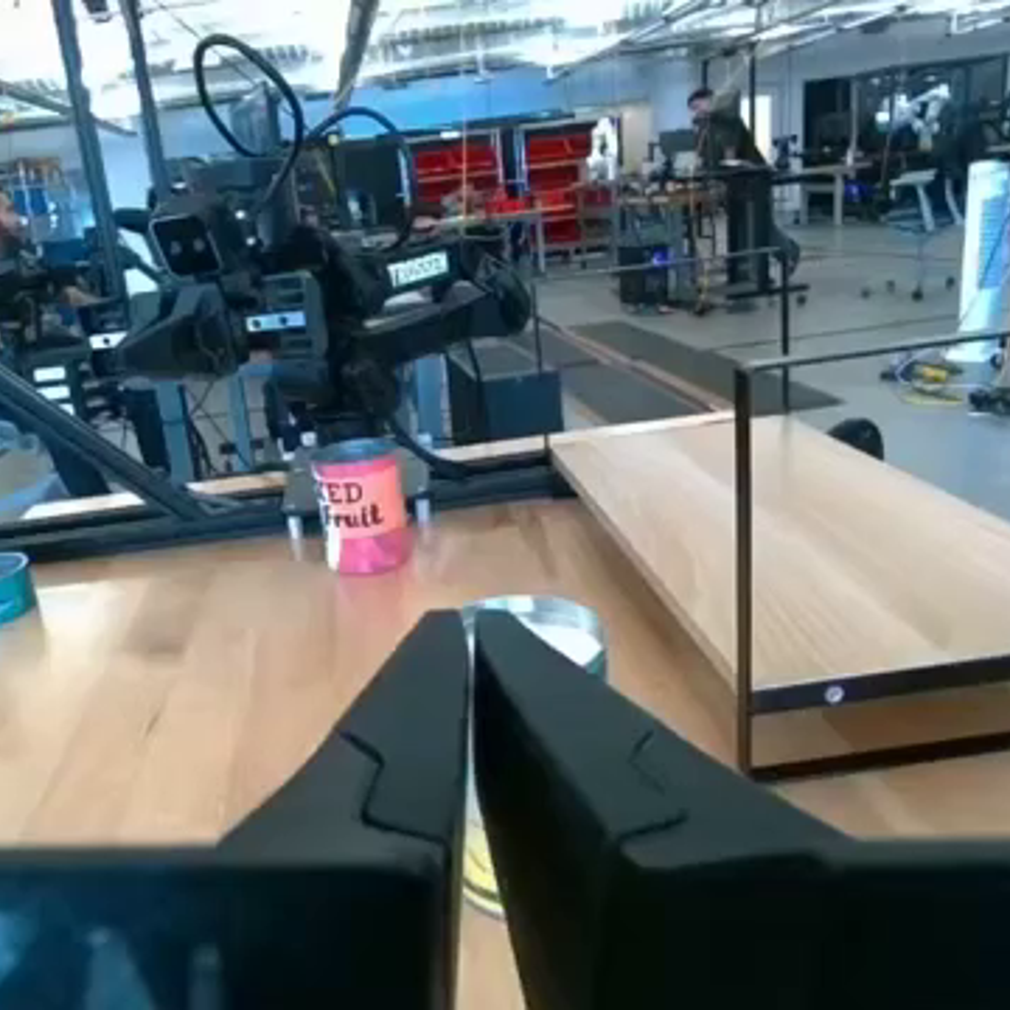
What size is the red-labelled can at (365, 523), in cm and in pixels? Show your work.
Real size ≈ 9.5 cm
Endpoints: (352, 443), (374, 573)
Size in the image = sqrt((374 - 352)^2 + (573 - 443)^2) = 132 px
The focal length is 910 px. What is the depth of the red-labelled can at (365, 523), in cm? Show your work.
Depth = focal length * real size / size in the image = 910 * 9.5 / 132 = 65.5 cm
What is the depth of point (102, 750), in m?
0.477
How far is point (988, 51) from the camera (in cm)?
454.3
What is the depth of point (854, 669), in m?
0.374
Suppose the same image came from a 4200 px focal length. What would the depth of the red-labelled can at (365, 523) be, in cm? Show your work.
Depth = focal length * real size / size in the image = 4200 * 9.5 / 132 = 302.3 cm
